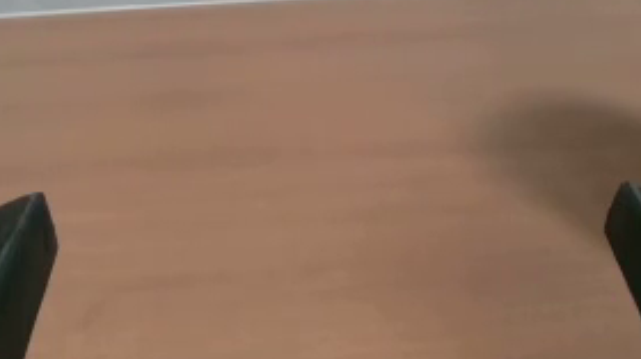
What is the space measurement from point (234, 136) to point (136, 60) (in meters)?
0.187

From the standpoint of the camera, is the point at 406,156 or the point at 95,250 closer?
the point at 95,250

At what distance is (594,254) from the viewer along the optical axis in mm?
472

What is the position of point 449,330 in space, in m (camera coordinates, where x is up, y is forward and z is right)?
(-0.084, 0.414, 0.072)

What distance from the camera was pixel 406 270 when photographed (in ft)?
1.502

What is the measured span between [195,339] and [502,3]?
0.601 metres

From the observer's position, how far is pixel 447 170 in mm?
558

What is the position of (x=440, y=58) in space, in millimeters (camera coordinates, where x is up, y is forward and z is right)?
(113, 729, 113)

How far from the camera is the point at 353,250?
475 mm

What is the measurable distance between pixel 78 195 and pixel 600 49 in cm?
51.5

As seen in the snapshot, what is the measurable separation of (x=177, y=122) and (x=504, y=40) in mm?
351

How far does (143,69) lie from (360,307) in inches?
14.97

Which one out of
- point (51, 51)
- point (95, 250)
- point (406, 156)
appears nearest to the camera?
point (95, 250)

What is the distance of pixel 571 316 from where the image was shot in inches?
16.67

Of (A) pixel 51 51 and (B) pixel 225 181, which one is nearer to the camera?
(B) pixel 225 181

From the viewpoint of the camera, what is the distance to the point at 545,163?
1.864ft

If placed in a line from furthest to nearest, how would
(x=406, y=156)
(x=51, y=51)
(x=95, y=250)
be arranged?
1. (x=51, y=51)
2. (x=406, y=156)
3. (x=95, y=250)

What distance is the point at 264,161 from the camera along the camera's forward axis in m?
0.565

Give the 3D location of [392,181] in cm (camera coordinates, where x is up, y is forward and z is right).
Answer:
(-0.3, 54.5, 5.1)

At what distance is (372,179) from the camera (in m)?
0.544

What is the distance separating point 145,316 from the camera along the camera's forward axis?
0.419 m

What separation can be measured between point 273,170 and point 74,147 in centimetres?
16.3

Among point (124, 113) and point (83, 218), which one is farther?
point (124, 113)
